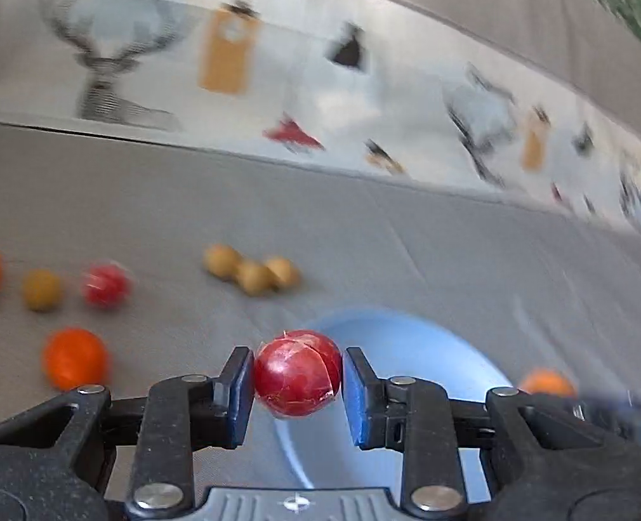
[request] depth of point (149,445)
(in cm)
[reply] about 7.3cm
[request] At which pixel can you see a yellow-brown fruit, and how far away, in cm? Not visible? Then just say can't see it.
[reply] (42,290), 27.0cm
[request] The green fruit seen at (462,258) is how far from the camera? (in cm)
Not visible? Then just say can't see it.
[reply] can't see it
